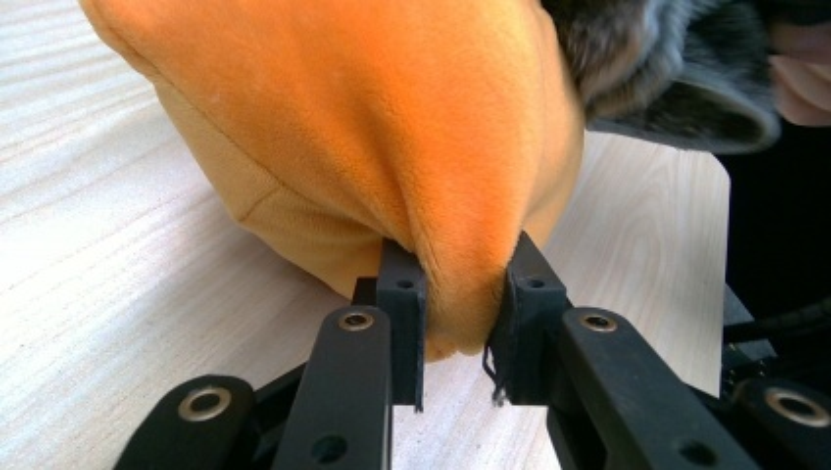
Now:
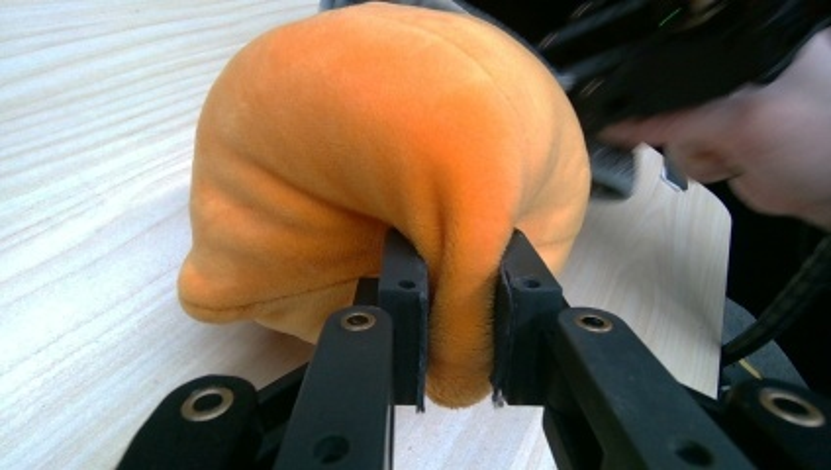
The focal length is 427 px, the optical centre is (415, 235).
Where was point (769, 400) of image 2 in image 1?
on the gripper
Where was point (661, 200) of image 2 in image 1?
[664, 156]
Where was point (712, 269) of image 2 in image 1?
[713, 227]
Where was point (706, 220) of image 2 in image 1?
[706, 179]
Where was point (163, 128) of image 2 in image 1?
hidden
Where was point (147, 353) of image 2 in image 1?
[139, 292]
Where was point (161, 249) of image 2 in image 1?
[149, 183]
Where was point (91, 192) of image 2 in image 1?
[65, 118]
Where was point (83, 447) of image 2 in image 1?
[70, 390]
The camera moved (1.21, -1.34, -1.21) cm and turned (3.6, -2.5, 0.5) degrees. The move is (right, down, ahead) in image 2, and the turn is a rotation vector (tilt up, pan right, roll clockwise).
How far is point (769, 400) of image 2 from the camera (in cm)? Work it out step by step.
Same point in image 1: it moves with the camera, so can't triangulate
Depth by eye ≈ 5.7 cm
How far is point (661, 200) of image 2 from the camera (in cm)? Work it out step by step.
Same point in image 1: (664, 156)
Lens distortion: small
Without the rotation = (664, 156) rotated by (-3.6, 2.5, -0.5) degrees = (686, 179)
Disparity in x = 686 − 661 = 25 px
Pixels from centre = 686 − 415 = 271 px
Depth = (focal length × move right − pixels from centre × move ahead) / disparity = (427 × 1.21 − 271 × (-1.21)) / 25 = (516.67 − (-327.91)) / 25 = 844.58 / 25 = 33.8 cm
